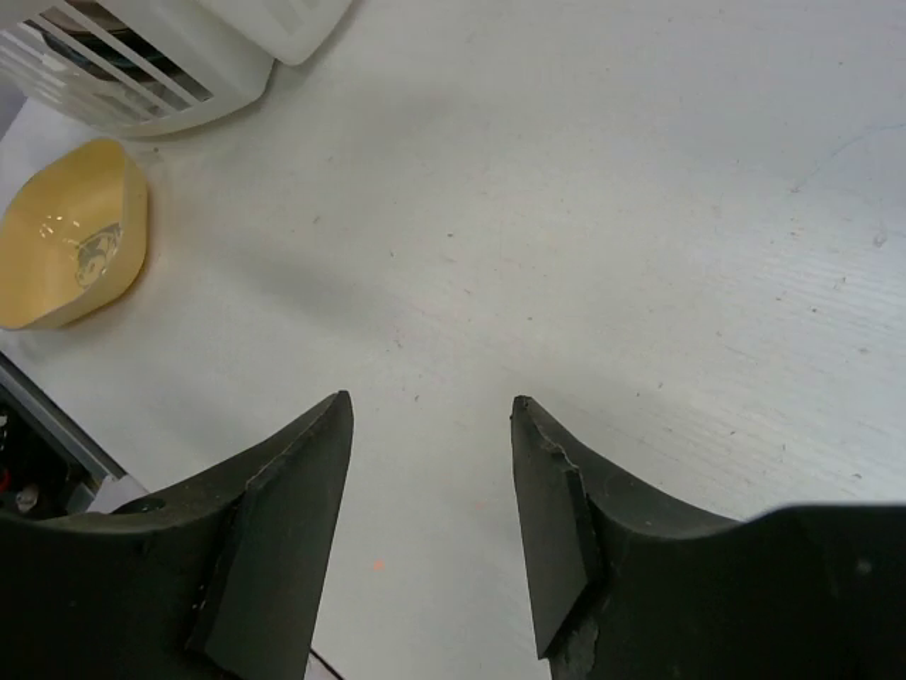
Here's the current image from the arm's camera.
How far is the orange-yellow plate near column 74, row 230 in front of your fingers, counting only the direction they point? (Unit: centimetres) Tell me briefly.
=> 28.0 cm in the pointing direction.
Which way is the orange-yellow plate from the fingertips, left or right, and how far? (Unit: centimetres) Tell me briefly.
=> Approximately 31.0 cm left.
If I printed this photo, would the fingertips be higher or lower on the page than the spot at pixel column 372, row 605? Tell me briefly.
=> In the photo, the fingertips appear higher than the spot at pixel column 372, row 605.
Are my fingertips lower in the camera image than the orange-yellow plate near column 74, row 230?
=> Yes.
